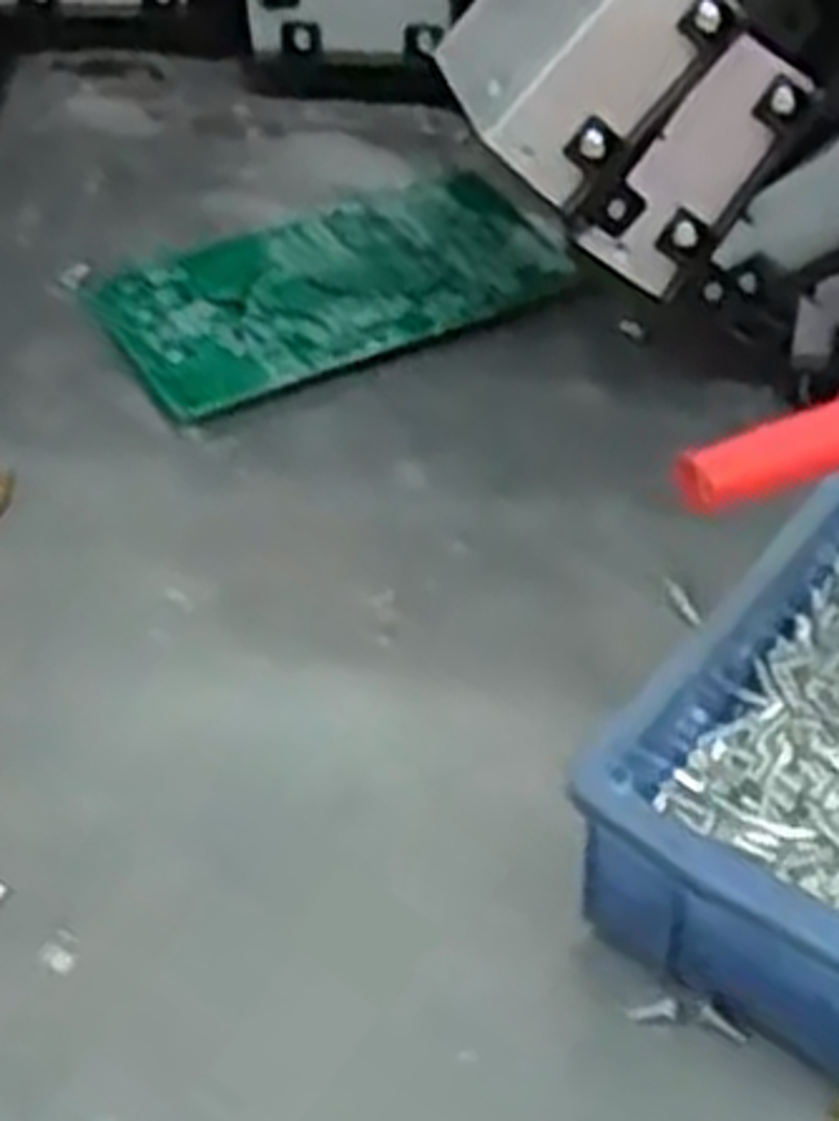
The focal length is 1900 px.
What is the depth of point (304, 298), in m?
0.526
